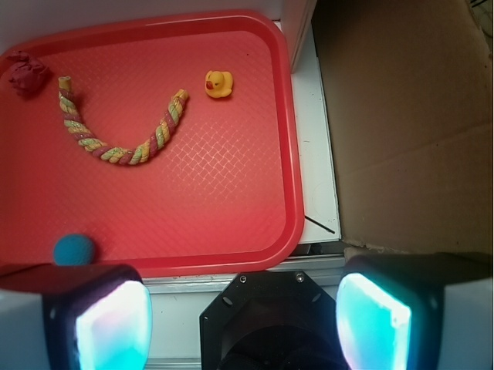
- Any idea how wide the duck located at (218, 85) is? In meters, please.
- 0.029 meters
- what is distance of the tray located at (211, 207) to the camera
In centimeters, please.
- 28.1 centimeters
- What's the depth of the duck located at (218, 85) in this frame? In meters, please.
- 0.280 meters
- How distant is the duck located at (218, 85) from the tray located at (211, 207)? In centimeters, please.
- 13.6 centimeters
